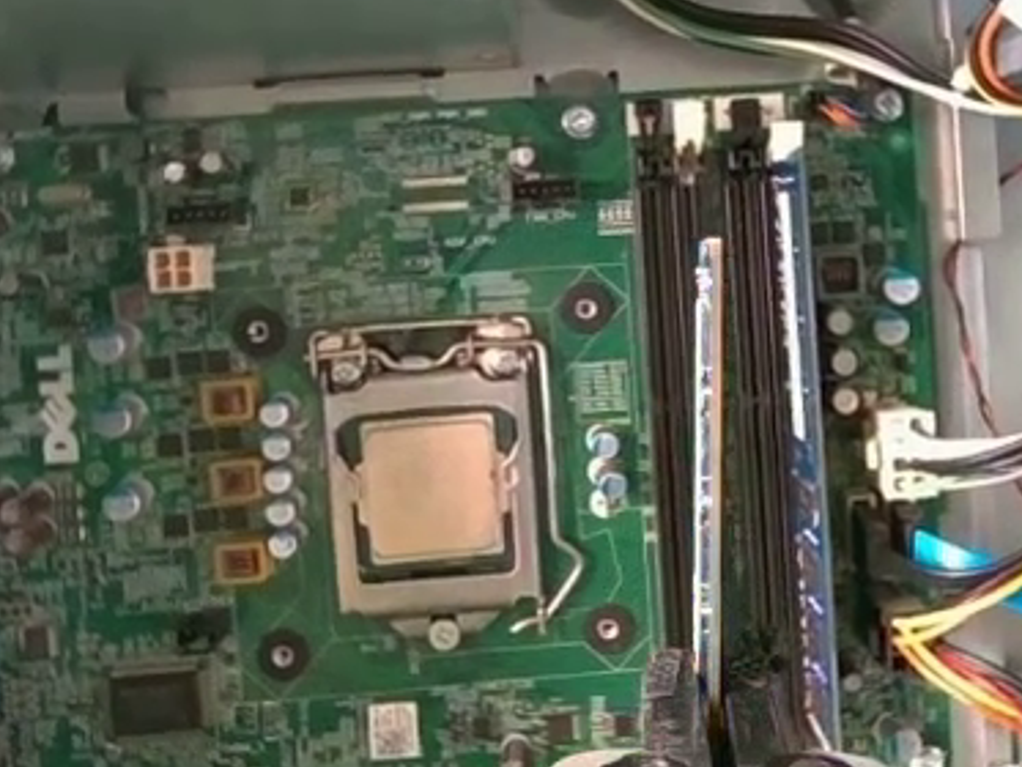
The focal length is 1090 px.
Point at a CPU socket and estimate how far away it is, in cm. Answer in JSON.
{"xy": [437, 406], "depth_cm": 24.8}
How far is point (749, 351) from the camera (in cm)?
24.2
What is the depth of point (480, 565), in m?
0.249
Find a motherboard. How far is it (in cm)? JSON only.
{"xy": [278, 406], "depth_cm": 24.3}
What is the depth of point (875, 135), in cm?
25.9
